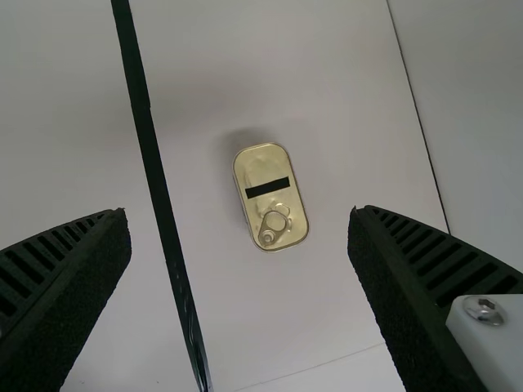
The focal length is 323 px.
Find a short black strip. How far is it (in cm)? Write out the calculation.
Pixel: (269, 186)
Opposite edges: (246, 194), (288, 181)
Size in pixels = √((288 − 246)² + (194 − 181)²) = 44 px
Real size ≈ 4.3 cm
Depth = focal length × real size ÷ size in pixels = 323 × 4.3 ÷ 44 = 31.6 cm
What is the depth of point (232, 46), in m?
0.360
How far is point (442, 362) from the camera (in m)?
0.056
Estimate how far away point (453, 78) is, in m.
0.324
